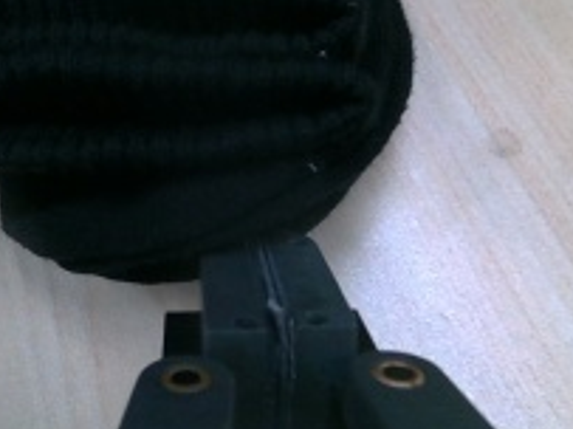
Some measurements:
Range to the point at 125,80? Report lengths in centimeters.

8.0 centimeters

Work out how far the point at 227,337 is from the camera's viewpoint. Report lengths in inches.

2.5 inches

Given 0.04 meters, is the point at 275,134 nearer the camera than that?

no

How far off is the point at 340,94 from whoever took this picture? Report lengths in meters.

0.087 meters

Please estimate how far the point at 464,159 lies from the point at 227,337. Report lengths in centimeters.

7.6 centimeters

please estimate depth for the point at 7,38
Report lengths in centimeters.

8.0 centimeters

